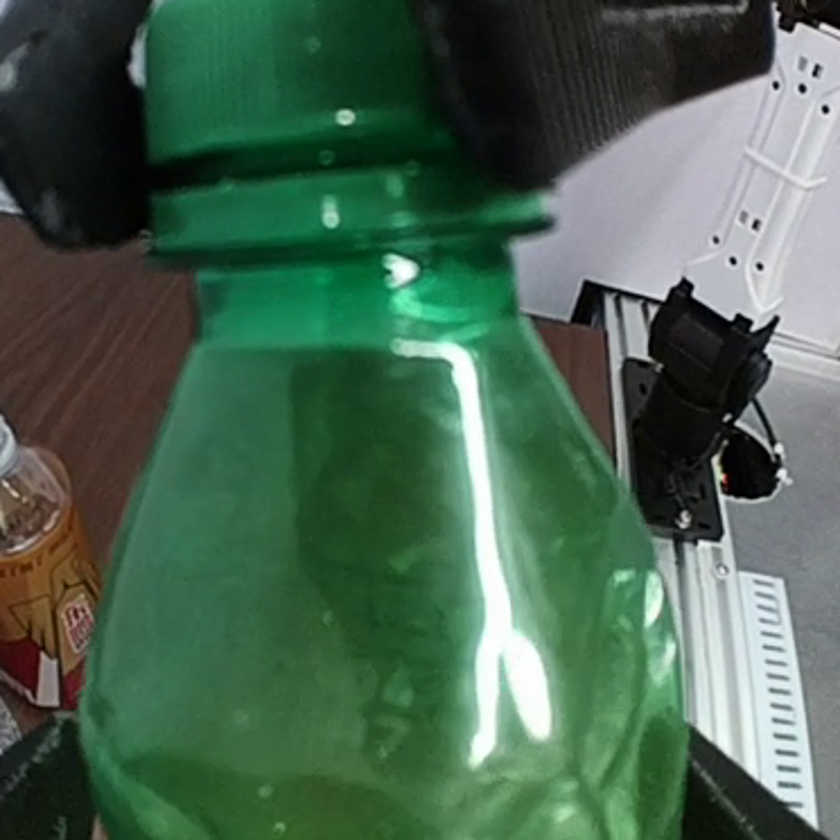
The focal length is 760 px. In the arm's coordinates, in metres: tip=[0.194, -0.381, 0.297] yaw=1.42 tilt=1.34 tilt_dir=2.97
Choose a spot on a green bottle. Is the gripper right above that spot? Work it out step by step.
Green bottle: pixel (387, 665)
Spot straight below the gripper: (366, 765)
Gap right in the picture ≈ -0.004 m
Gap up in the picture ≈ -0.014 m (as if seen from straight overhead; perspective puts the point's pixel above the landing spot)
Picture right, in the arm's axes = (cos(yaw), sin(yaw)) = (cos(1.42), sin(1.42)) = (0.150, 0.989)
Picture up, in the arm's axes = (-sin(yaw), cos(yaw)) = (-0.989, 0.150)
Move = gap right * picture right + gap up * picture up = -0.004 * (0.150, 0.989) + (-0.014) * (-0.989, 0.150) = (0.013, -0.006) m
New position = tip + move = (0.194, -0.381) + (0.013, -0.006) = (0.207, -0.387) m
Distance to move = sqrt(0.013^2 + (-0.006)^2) = 0.014 m
Lined up (within 0.02 m)? 0.014 < 0.02, so yes
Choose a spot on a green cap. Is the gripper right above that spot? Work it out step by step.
Green cap: pixel (290, 59)
Spot straight below the gripper: (366, 765)
Gap right in the picture ≈ -0.013 m
Gap up in the picture ≈ 0.006 m
Picture right, in the arm's axes = (cos(yaw), sin(yaw)) = (cos(1.42), sin(1.42)) = (0.150, 0.989)
Picture up, in the arm's axes = (-sin(yaw), cos(yaw)) = (-0.989, 0.150)
Move = gap right * picture right + gap up * picture up = -0.013 * (0.150, 0.989) + 0.006 * (-0.989, 0.150) = (-0.008, -0.012) m
New position = tip + move = (0.194, -0.381) + (-0.008, -0.012) = (0.186, -0.393) m
Distance to move = sqrt((-0.008)^2 + (-0.012)^2) = 0.014 m
Lined up (within 0.02 m)? 0.014 < 0.02, so yes
